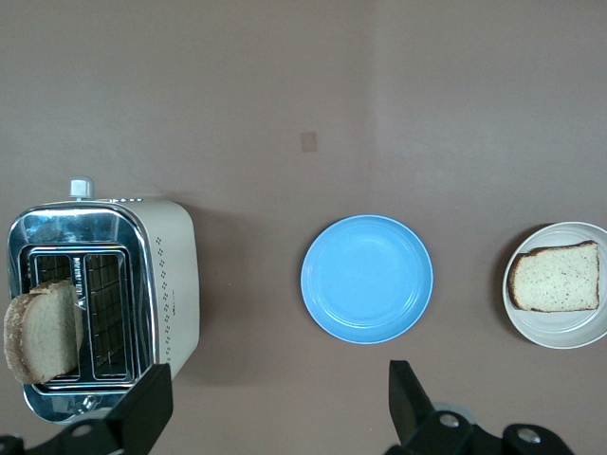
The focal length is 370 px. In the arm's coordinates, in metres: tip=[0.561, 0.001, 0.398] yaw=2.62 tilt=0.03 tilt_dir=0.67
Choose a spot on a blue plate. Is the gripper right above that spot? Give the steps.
Blue plate: at (367, 279)
Going straight down, the gripper lands at: (303, 242)
Gap right in the image ≈ 0.098 m
Gap up in the image ≈ -0.059 m
Image right, in the arm's axes = (cos(yaw), sin(yaw)) = (cos(2.62), sin(2.62)) = (-0.867, 0.498)
Image up, in the arm's axes = (-sin(yaw), cos(yaw)) = (-0.498, -0.867)
Move = gap right × image right + gap up × image up = 0.098 × (-0.867, 0.498) + (-0.059) × (-0.498, -0.867) = (-0.056, 0.100) m
Goal = tip + move = (0.561, 0.001) + (-0.056, 0.100) = (0.505, 0.101) m
Distance to move = √((-0.056)² + 0.100²) = 0.115 m
Lined up (within 0.02 m)? 0.115 ≥ 0.02, so no
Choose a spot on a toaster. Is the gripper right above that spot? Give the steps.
Toaster: at (125, 251)
Going straight down, the gripper lands at: (303, 242)
Gap right in the image ≈ -0.183 m
Gap up in the image ≈ 0.019 m (as if seen from straight overhead; perspective puts the point's pixel below the landing spot)
Image right, in the arm's axes = (cos(yaw), sin(yaw)) = (cos(2.62), sin(2.62)) = (-0.867, 0.498)
Image up, in the arm's axes = (-sin(yaw), cos(yaw)) = (-0.498, -0.867)
Move = gap right × image right + gap up × image up = -0.183 × (-0.867, 0.498) + 0.019 × (-0.498, -0.867) = (0.149, -0.108) m
Goal = tip + move = (0.561, 0.001) + (0.149, -0.108) = (0.710, -0.107) m
Distance to move = √(0.149² + (-0.108)²) = 0.184 m
Lined up (within 0.02 m)? 0.184 ≥ 0.02, so no
